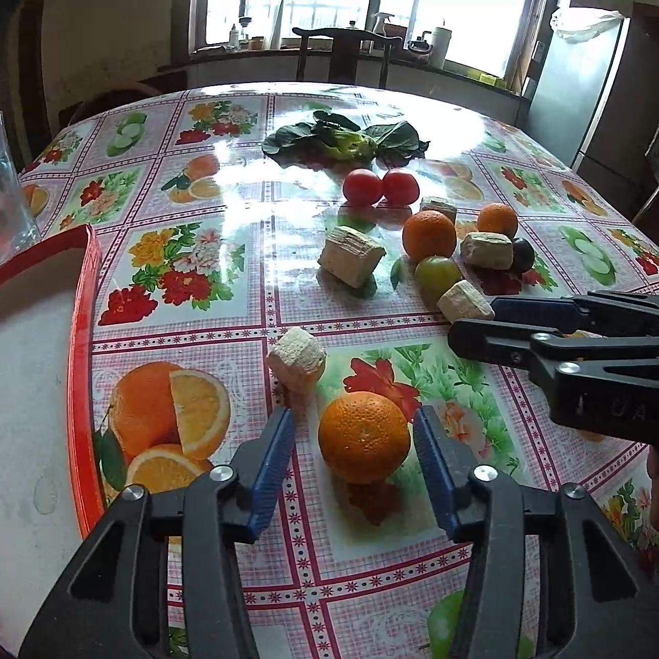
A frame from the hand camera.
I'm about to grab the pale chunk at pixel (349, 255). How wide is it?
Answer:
About 0.033 m, judging by the image.
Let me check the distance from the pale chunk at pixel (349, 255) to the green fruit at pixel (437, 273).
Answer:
They're about 0.051 m apart.
